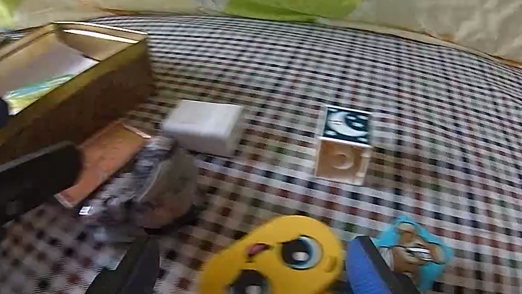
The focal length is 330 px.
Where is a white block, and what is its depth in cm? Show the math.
Pixel: (203, 126)
Opposite edges: (162, 122), (242, 132)
Size in the image = √((242 - 162)² + (132 - 122)²) = 81 px
Actual size ≈ 5.4 cm
Distance from the camera = focal length × actual size / size in the image = 330 × 5.4 / 81 = 22.0 cm
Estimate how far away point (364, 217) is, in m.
0.178
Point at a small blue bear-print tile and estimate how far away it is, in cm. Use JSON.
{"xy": [350, 126], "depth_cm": 19.1}
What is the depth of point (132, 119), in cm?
25.5
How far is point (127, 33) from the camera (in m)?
0.272
